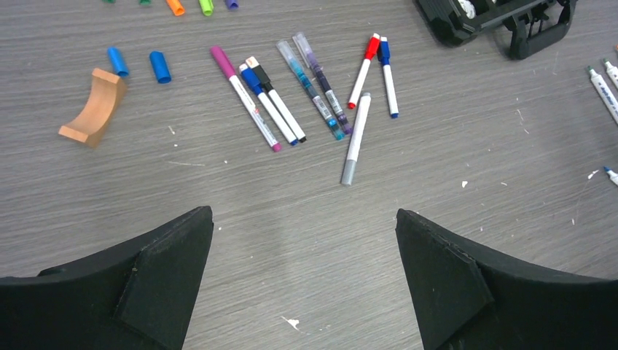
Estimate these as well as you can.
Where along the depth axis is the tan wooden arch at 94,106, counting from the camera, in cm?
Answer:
32.0
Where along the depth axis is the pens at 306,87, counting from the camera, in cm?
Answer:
38.2
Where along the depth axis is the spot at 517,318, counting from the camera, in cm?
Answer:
6.3
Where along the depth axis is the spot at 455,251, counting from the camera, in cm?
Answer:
9.1
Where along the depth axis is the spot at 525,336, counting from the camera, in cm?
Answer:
6.3
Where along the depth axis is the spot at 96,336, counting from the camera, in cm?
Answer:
6.9
